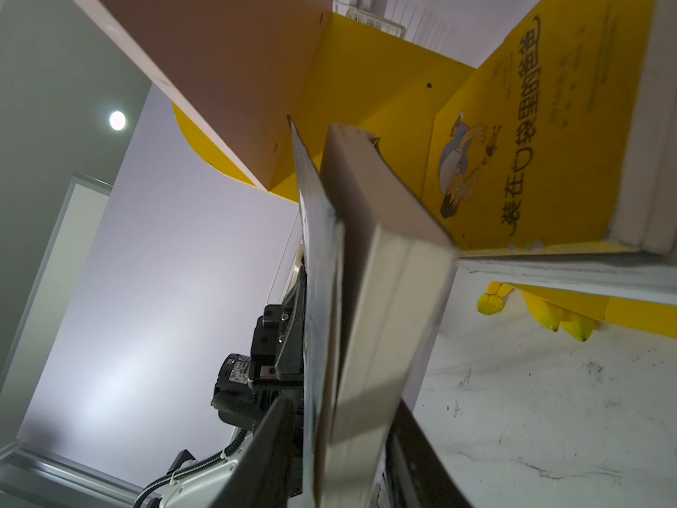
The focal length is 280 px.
> Depth order question: does pixel (x=222, y=317) come after pixel (x=498, y=188) going away from the camera?
Yep
> pixel (x=395, y=125) further from lens than pixel (x=651, y=159)
Yep
> Between pixel (x=171, y=409) and pixel (x=601, y=158), which is at greater depth?
Pixel (x=171, y=409)
